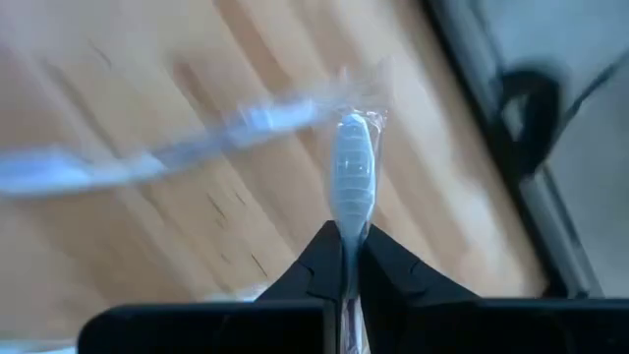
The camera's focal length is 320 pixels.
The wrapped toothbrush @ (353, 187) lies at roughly 9.5 cm from the camera.
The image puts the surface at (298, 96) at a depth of 20.7 cm.
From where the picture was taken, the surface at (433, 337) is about 4.6 cm away.
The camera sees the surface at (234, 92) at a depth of 19.0 cm.
